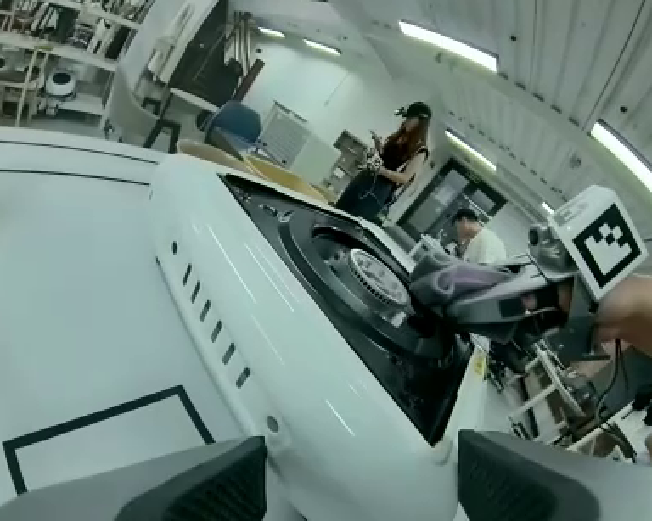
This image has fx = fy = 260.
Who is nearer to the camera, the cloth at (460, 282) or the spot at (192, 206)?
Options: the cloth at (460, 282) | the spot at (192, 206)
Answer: the spot at (192, 206)
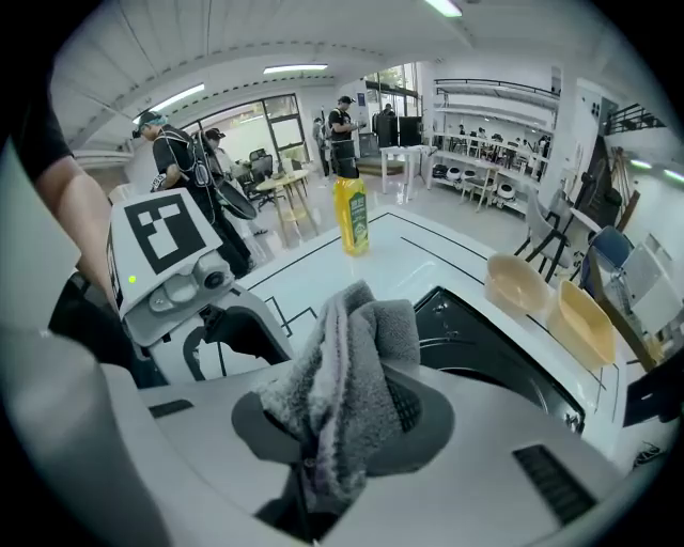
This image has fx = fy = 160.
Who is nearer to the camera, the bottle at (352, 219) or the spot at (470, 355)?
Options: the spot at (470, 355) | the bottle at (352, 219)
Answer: the spot at (470, 355)
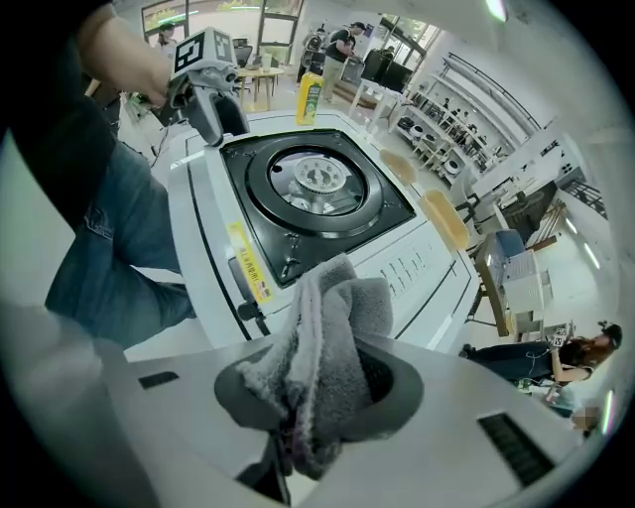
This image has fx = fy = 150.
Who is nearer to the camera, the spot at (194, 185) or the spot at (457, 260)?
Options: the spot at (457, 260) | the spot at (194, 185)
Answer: the spot at (194, 185)
